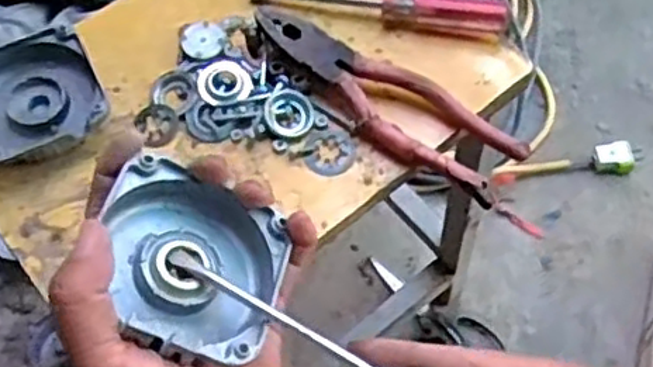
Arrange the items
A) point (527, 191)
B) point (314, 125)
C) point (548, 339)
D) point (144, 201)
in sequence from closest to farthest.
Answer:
point (144, 201) → point (314, 125) → point (548, 339) → point (527, 191)

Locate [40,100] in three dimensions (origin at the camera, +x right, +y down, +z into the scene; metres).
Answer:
(-0.182, -0.053, 0.544)

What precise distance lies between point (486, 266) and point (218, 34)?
512 millimetres

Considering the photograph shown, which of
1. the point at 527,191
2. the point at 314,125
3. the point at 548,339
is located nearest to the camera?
the point at 314,125

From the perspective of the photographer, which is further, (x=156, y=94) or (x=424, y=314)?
(x=424, y=314)

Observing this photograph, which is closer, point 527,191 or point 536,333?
point 536,333

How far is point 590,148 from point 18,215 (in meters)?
0.726

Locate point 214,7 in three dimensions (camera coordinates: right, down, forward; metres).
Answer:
(-0.079, -0.125, 0.596)

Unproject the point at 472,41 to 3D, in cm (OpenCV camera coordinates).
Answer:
(9.8, -9.6, 55.5)

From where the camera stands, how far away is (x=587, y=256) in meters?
0.954

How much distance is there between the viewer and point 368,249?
3.185 ft

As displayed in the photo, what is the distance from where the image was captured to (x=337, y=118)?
53.5 centimetres

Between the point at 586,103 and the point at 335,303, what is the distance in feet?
1.344

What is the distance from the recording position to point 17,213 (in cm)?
51.7

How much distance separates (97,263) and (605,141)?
2.735 ft

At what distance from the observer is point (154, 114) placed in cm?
54.5

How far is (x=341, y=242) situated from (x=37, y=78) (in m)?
0.494

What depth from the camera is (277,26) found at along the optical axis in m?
0.548

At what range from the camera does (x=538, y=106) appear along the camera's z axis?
3.451 ft

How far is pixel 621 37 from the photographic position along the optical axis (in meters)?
1.096

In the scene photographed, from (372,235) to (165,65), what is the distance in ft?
1.486

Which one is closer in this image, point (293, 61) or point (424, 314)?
point (293, 61)

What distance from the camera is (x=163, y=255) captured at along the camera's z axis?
1.212 ft
